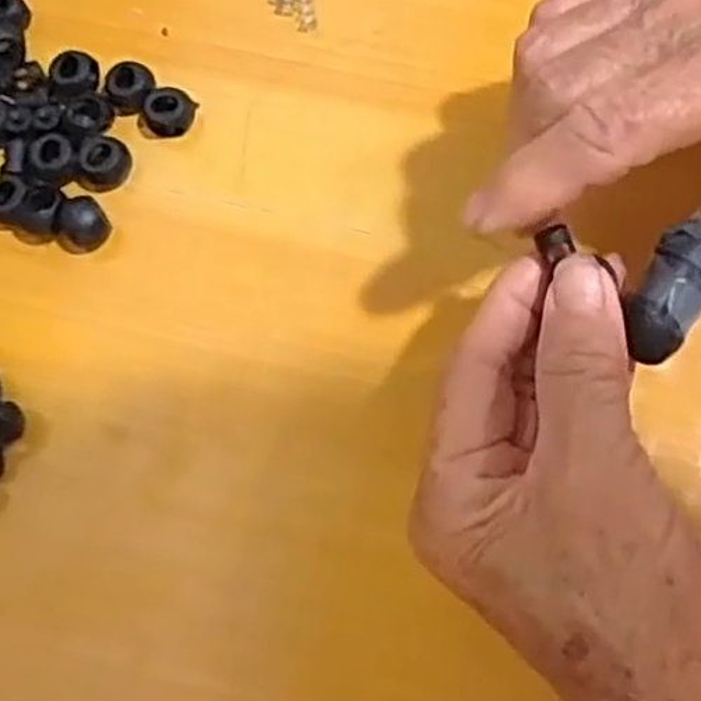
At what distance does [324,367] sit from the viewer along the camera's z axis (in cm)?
32.1

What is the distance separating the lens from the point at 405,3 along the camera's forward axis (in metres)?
0.348

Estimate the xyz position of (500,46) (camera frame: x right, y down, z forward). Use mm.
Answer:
(56, -113, 338)

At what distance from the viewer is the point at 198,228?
0.340 meters

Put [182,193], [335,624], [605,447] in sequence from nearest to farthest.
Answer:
1. [605,447]
2. [335,624]
3. [182,193]

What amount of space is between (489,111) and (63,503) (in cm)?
19.4

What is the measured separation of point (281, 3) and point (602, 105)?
0.575 feet

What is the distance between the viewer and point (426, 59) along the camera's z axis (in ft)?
1.118

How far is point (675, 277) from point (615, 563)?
77mm

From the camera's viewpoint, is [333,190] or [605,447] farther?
[333,190]

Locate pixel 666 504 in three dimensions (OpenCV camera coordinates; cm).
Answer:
(7.3, 3.5, 22.0)

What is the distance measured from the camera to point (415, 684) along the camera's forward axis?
11.74 inches

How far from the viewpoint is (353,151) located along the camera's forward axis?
1.105 ft

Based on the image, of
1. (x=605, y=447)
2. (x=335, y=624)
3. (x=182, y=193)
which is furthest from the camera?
(x=182, y=193)

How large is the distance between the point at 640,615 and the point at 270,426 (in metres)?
0.145

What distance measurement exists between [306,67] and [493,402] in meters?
0.161

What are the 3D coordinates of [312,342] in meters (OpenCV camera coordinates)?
(-0.012, -0.004, 0.324)

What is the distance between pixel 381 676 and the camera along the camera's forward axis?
0.983ft

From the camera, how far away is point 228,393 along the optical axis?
0.325 metres

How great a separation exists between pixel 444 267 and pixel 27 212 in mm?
144

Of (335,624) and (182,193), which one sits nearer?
(335,624)

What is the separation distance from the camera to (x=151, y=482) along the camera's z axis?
323 mm
